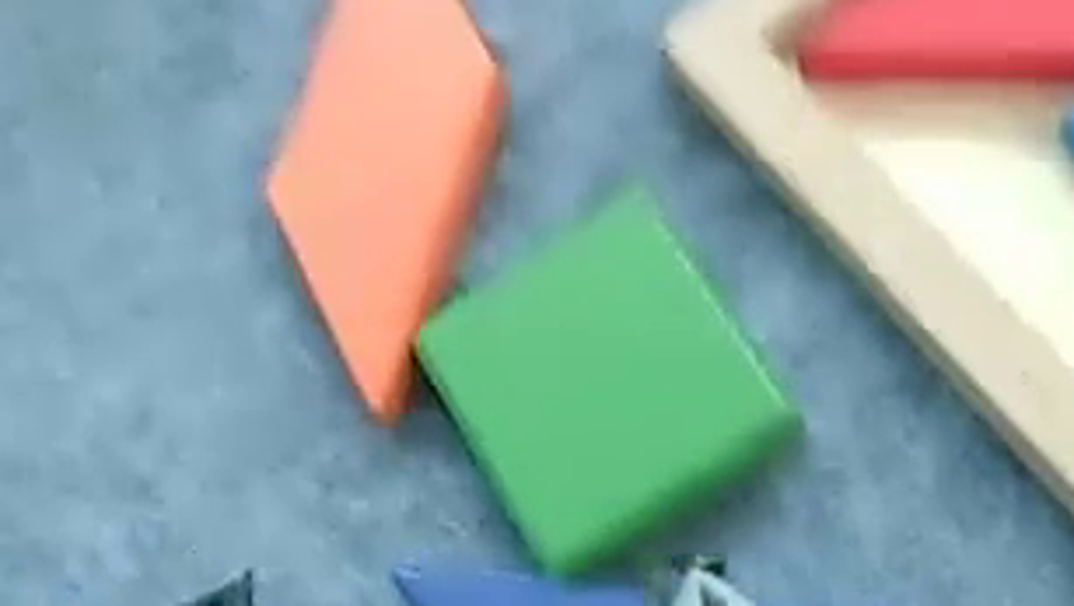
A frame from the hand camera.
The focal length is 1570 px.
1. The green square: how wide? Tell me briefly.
About 3cm, judging by the image.
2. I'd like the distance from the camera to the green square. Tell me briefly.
Roughly 19cm.
